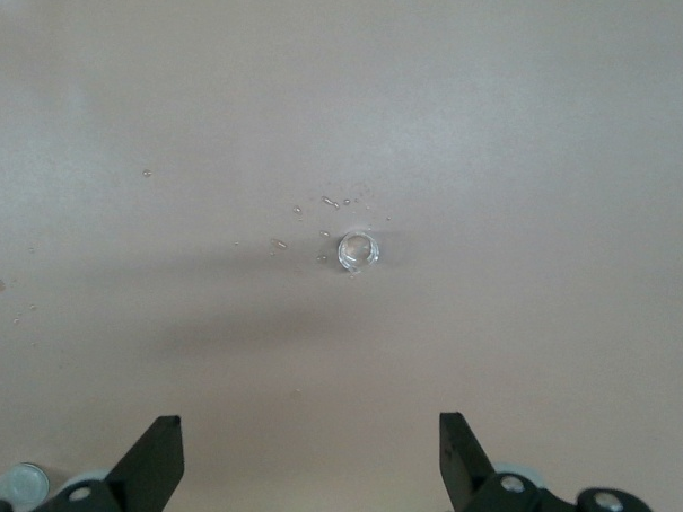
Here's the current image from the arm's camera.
How much farther into the scene does the point at (101, 477) lie than the point at (257, 96)? (in centimeters) Leave out the unit.

9.3

Estimate how far from the lens the point at (336, 268) is. (in centimeters) Leave out the unit.

61.7

distance from the point at (257, 96) to the point at (17, 238)? (in centimeters) Leave out the unit.

40.0

Estimate the distance between the camera and the point at (97, 195). (in centimeters) Leave out the unit.

60.6

What distance separates the point at (17, 238) from the camera? (in centimeters) Leave out the unit.

61.8

